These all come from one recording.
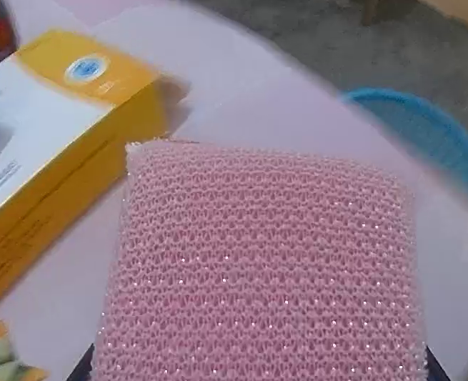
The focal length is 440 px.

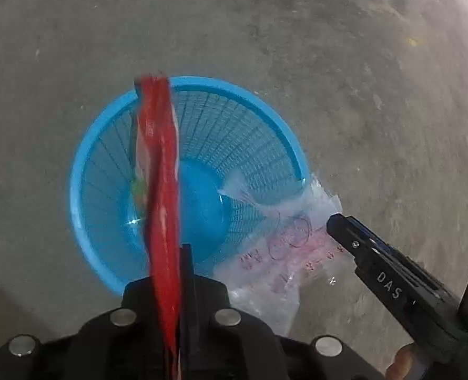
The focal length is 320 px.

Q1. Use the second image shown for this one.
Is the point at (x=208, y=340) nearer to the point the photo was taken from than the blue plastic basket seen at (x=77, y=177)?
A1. Yes.

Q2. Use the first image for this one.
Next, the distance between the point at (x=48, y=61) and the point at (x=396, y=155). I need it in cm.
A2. 17.4

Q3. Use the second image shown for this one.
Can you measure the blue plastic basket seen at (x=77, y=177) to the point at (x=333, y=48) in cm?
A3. 61.4

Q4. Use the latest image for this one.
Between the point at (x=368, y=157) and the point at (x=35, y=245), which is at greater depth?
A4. point at (x=368, y=157)

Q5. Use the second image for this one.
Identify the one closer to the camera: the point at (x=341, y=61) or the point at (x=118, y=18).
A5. point at (x=118, y=18)

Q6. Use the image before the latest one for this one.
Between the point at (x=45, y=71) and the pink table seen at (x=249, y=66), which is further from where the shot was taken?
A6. pink table seen at (x=249, y=66)

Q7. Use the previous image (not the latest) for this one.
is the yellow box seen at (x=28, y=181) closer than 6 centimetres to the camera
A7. No.

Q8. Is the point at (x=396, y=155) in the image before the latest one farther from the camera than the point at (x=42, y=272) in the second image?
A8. No.

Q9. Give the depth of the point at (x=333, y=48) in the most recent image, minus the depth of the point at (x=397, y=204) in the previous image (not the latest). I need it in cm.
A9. 54.9

